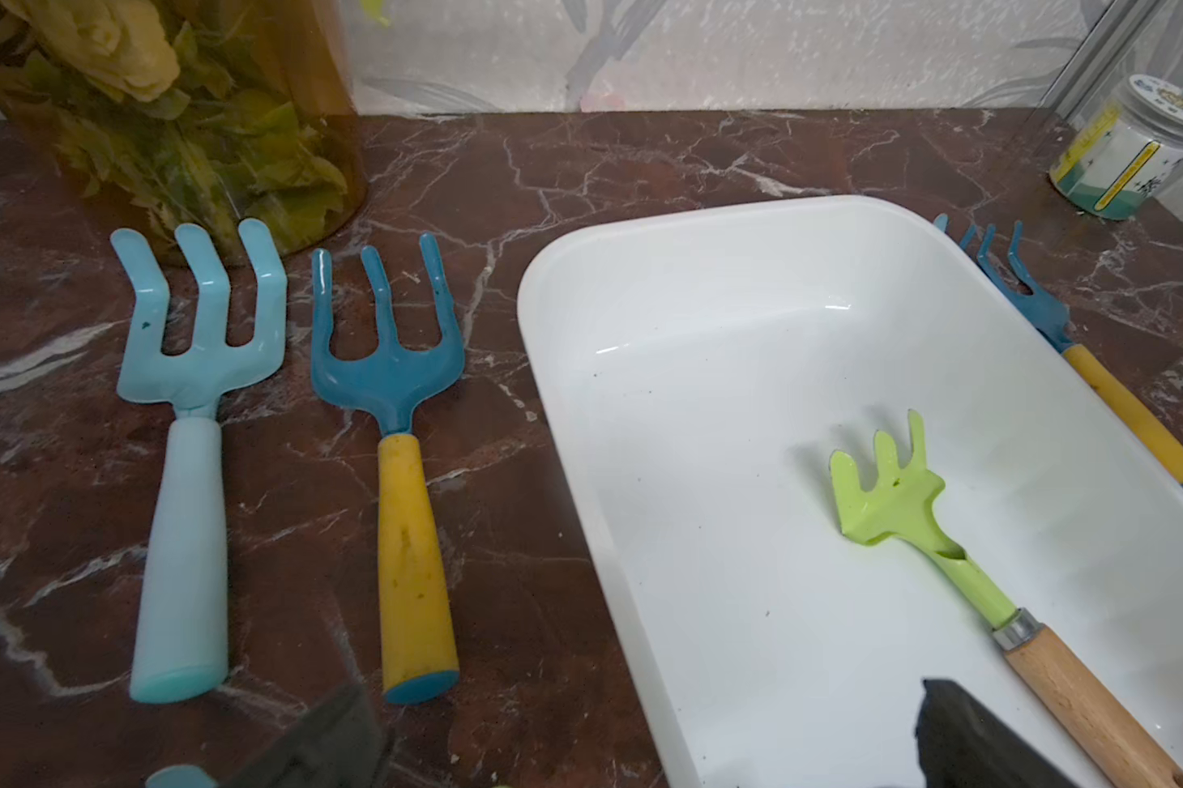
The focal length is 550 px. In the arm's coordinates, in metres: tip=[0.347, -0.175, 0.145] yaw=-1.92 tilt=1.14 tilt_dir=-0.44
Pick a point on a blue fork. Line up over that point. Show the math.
Blue fork: at (385, 382)
Spot straight below the gripper: (579, 785)
Error right in the picture ≈ -0.106 m
Error up in the picture ≈ 0.151 m
Picture right, in the arm's axes = (cos(yaw), sin(yaw)) = (cos(-1.92), sin(-1.92)) = (-0.342, -0.940)
Picture up, in the arm's axes = (-sin(yaw), cos(yaw)) = (0.940, -0.342)
Move = error right · picture right + error up · picture up = -0.106 · (-0.342, -0.940) + 0.151 · (0.940, -0.342) = (0.178, 0.048) m
Target = tip + move = (0.347, -0.175) + (0.178, 0.048) = (0.525, -0.127) m
Length of the move = √(0.178² + 0.048²) = 0.184 m
Lined up before moving (within 0.02 m)? 0.184 ≥ 0.02, so no
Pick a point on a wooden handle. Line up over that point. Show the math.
Wooden handle: at (1109, 734)
Spot straight below the gripper: (579, 785)
Error right in the picture ≈ 0.213 m
Error up in the picture ≈ 0.017 m
Picture right, in the arm's axes = (cos(yaw), sin(yaw)) = (cos(-1.92), sin(-1.92)) = (-0.342, -0.940)
Picture up, in the arm's axes = (-sin(yaw), cos(yaw)) = (0.940, -0.342)
Move = error right · picture right + error up · picture up = 0.213 · (-0.342, -0.940) + 0.017 · (0.940, -0.342) = (-0.057, -0.206) m
Target = tip + move = (0.347, -0.175) + (-0.057, -0.206) = (0.290, -0.381) m
Length of the move = √((-0.057)² + (-0.206)²) = 0.214 m
Lined up before moving (within 0.02 m)? 0.214 ≥ 0.02, so no
